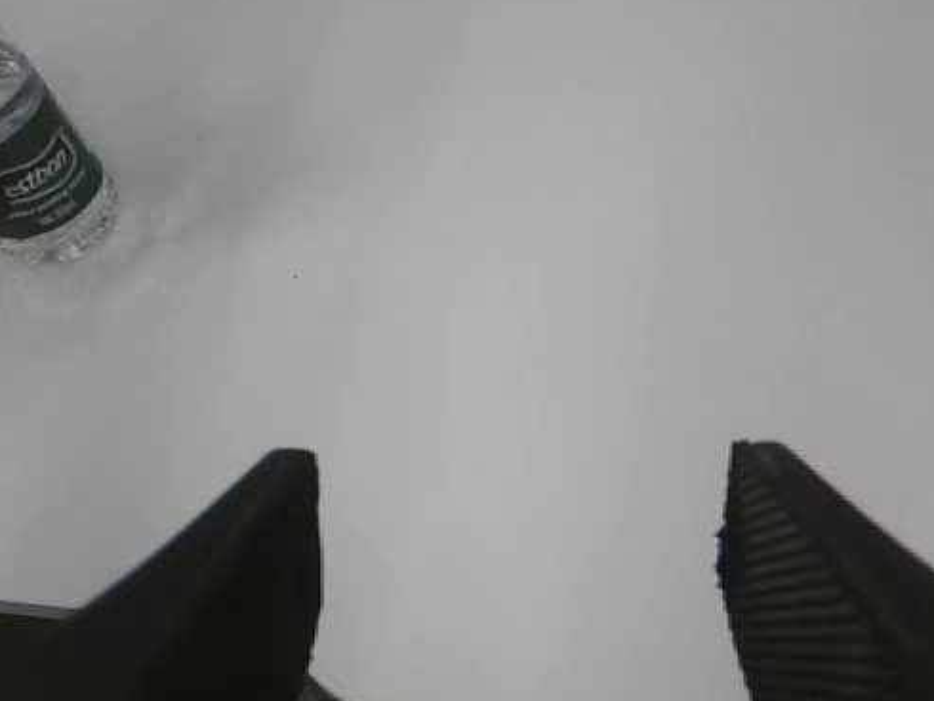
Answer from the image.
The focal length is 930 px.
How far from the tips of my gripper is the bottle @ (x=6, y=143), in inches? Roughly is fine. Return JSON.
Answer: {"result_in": 13}
